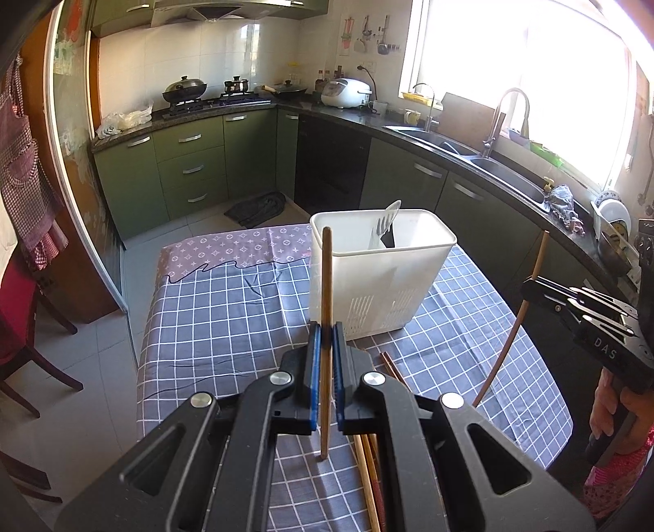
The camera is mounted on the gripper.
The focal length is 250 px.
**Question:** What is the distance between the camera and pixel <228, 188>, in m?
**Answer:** 1.68

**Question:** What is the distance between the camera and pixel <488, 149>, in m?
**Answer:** 0.94

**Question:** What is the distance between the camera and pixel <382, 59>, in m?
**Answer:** 1.24

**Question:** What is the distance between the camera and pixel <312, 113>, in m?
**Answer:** 1.24

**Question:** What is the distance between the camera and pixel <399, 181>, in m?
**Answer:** 1.00

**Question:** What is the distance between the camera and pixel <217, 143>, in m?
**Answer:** 1.39

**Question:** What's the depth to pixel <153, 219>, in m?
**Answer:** 1.42

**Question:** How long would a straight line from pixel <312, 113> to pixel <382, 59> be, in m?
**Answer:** 0.71

